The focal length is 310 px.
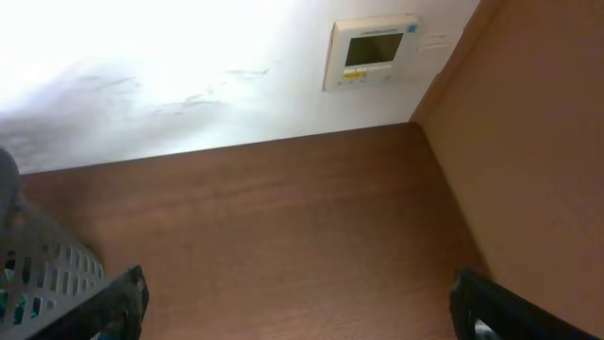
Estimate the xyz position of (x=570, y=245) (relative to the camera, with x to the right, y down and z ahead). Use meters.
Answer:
(0.339, 0.095, 0.379)

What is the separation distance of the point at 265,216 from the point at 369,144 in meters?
0.266

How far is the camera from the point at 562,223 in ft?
1.267

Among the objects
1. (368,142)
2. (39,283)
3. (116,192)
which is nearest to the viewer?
(39,283)

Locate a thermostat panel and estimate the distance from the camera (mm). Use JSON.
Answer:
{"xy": [370, 49], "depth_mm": 458}

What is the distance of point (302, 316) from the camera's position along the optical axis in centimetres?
47.4

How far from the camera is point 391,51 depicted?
18.58 inches

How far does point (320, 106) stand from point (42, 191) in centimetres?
52.5

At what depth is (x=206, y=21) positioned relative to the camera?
37.6 centimetres

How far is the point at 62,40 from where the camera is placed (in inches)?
14.15

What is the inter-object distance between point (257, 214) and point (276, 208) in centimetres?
3.6

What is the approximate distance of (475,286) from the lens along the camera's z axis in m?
0.081

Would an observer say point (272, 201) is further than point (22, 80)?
Yes

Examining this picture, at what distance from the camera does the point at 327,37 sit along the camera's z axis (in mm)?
435

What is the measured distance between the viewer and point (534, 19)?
381 millimetres

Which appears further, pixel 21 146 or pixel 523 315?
pixel 21 146

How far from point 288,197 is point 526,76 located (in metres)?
0.404

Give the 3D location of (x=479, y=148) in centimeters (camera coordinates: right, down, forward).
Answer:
(30.3, -3.4, 51.1)
